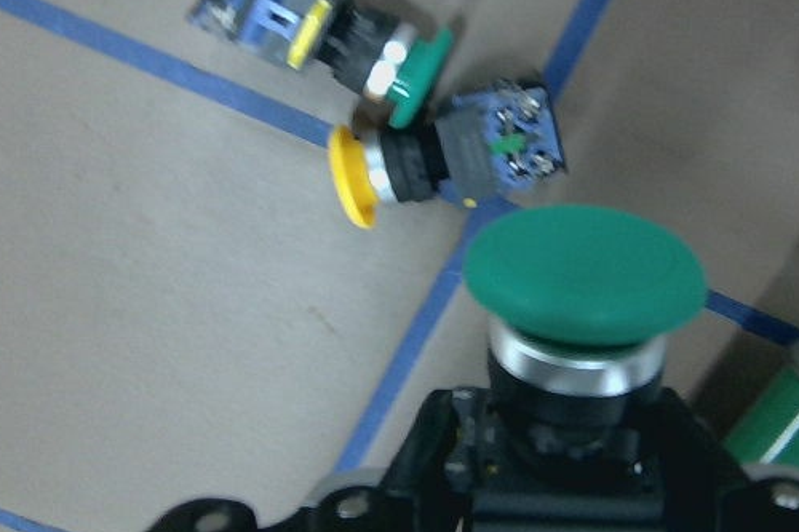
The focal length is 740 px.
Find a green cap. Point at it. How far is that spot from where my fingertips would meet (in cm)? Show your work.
Where the fingertips would meet: pixel (549, 426), depth ~ 16.0 cm
Green cap: pixel (592, 277), depth ~ 11.9 cm
Forward = object depth - fingertip depth = 11.9 - 16.0 = -4.1 cm
Right of the fingertips ~ 0.4 cm
Down from the fingertips ~ -3.9 cm
Straight-line distance = sqrt(forward**2 + right**2 + down**2) = sqrt((-4.1)**2 + 0.4**2 + (-3.9)**2) = 5.7 cm
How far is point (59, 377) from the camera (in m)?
0.315
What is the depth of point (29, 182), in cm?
28.5
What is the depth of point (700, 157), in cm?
28.2
